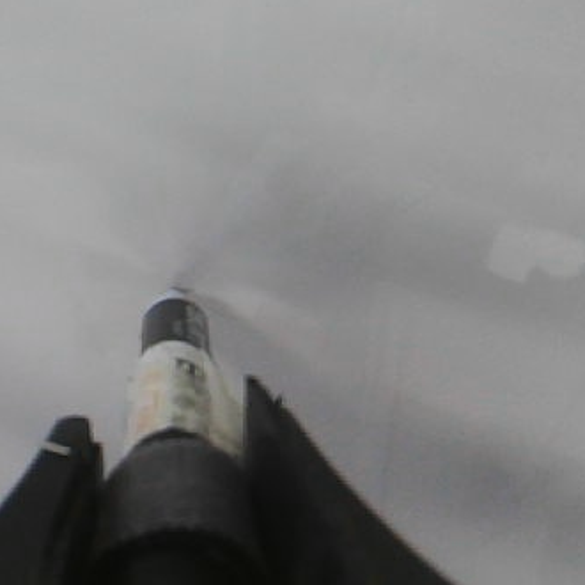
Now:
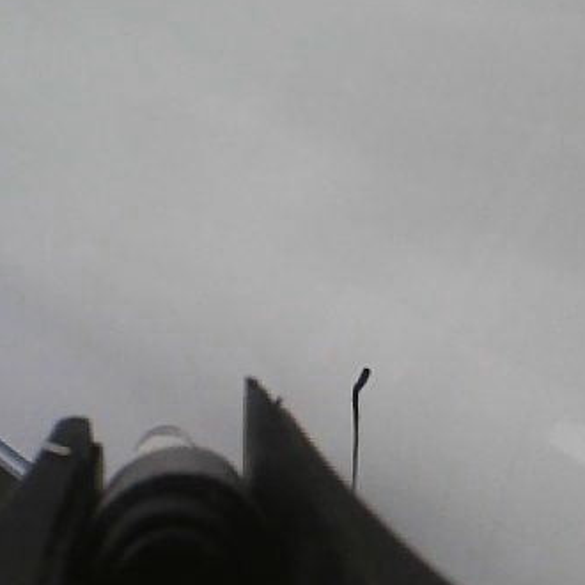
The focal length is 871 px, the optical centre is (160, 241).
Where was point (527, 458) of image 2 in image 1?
[405, 383]
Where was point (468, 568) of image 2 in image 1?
hidden
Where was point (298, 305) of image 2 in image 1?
[75, 209]
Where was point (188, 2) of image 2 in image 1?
out of view
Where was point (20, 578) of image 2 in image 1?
on the gripper
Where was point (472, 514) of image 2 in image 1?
[347, 458]
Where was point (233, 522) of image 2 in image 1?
on the gripper
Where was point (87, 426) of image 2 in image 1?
on the gripper
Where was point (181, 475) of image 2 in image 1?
on the gripper
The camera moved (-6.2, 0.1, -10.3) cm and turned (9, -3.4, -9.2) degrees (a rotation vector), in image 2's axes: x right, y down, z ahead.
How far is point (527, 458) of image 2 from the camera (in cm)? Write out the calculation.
In image 1: (405, 383)
Lens distortion: small
Corrected for the turn = (405, 383) rotated by (-9, 3.4, 9.2) degrees = (435, 577)
Disparity in y = 577 - 458 = 119 px
Pixels from centre = 577 - 241 = 336 px
Depth = (focal length * move down - pixels from centre * move ahead) / disparity = (871 * 0.1 - 336 * (-10.3)) / 119 = (87.1 - (-3460.8)) / 119 = 3547.9 / 119 = 29.8 cm
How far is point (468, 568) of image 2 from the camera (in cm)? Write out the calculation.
In image 1: hidden, so can't triangulate
Estimated depth ~ 32.3 cm
